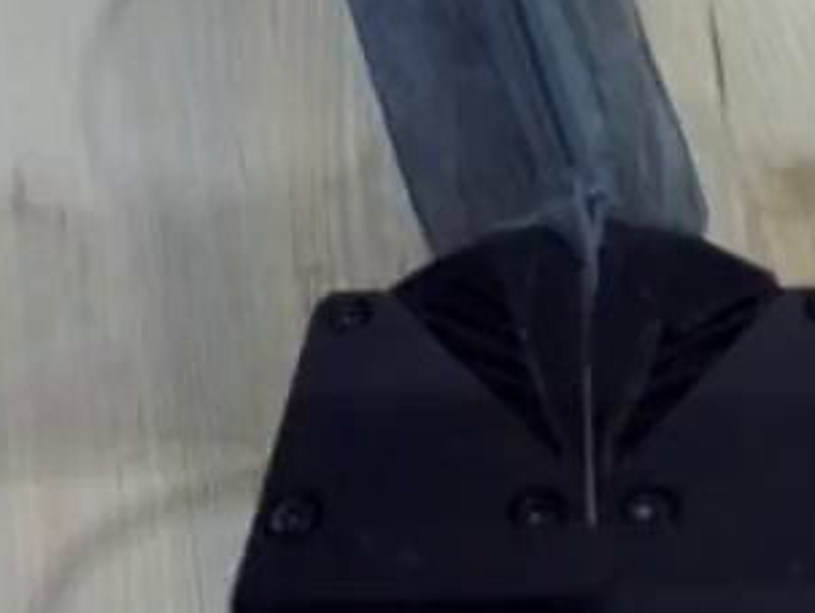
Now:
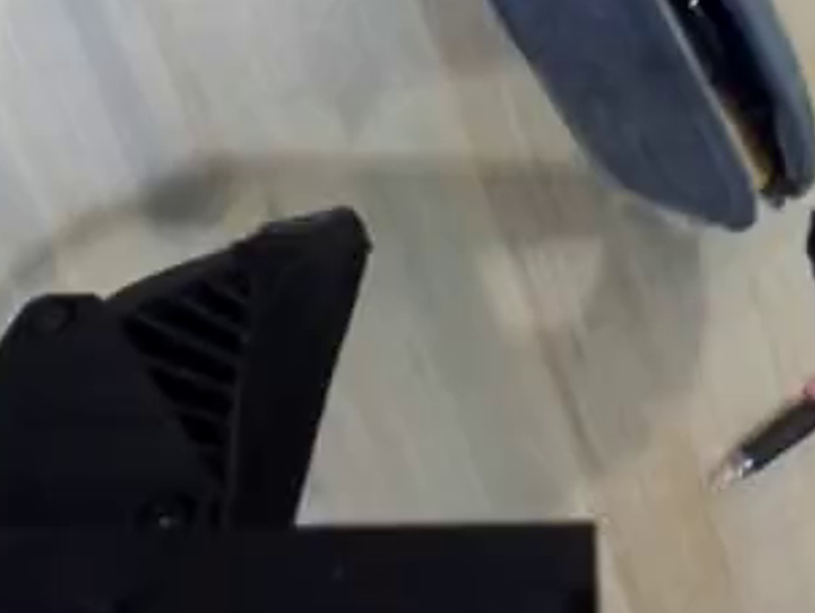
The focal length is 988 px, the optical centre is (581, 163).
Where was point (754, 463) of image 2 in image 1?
out of view
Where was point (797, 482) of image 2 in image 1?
out of view
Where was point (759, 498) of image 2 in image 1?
out of view
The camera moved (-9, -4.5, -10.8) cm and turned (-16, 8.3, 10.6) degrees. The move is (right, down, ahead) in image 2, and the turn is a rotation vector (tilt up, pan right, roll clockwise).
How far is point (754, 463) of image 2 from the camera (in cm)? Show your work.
In image 1: out of view, so can't triangulate
Depth by eye ≈ 40.6 cm
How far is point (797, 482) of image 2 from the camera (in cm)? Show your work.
In image 1: out of view, so can't triangulate
Depth by eye ≈ 41.8 cm
